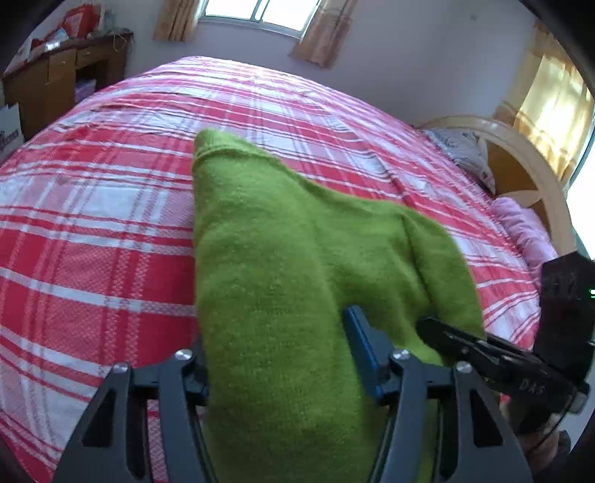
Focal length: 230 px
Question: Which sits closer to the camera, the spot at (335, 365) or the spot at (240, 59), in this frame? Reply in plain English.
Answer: The spot at (335, 365) is in front.

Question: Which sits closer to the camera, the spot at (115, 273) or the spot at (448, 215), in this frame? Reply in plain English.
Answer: The spot at (115, 273) is in front.

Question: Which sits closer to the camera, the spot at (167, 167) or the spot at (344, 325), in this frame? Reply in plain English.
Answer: The spot at (344, 325) is in front.

